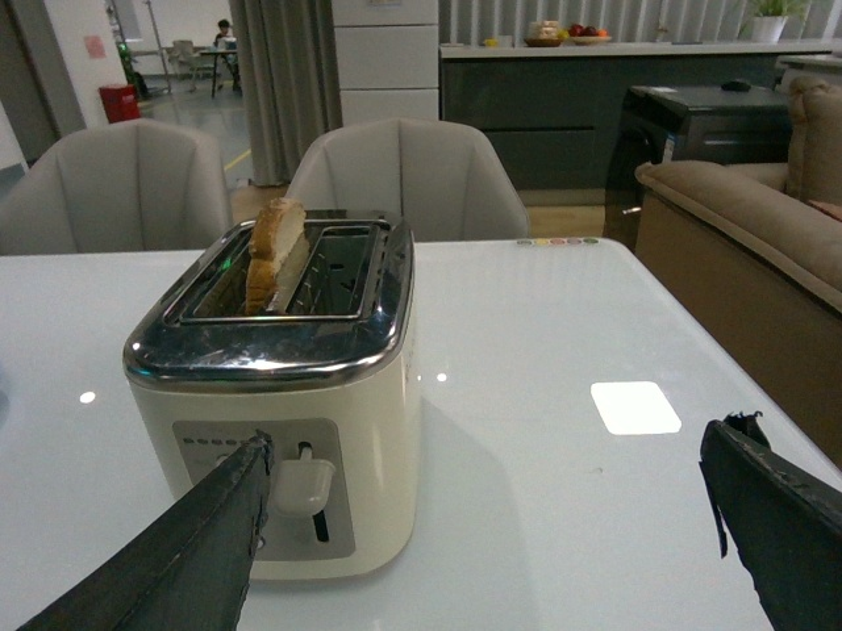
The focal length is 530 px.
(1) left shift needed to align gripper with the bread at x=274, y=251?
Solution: yes
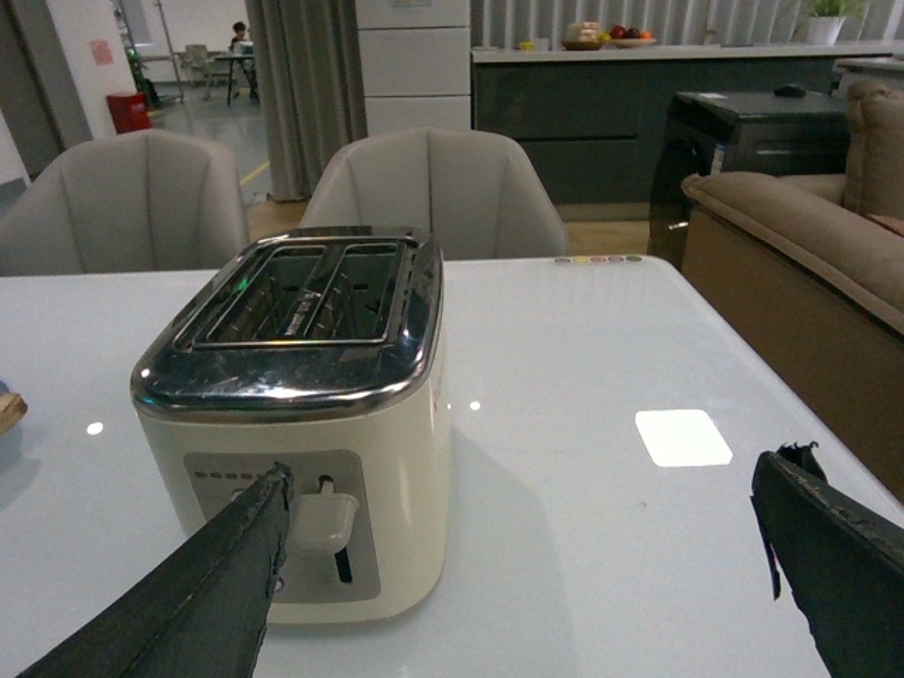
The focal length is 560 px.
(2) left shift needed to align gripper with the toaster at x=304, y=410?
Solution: yes
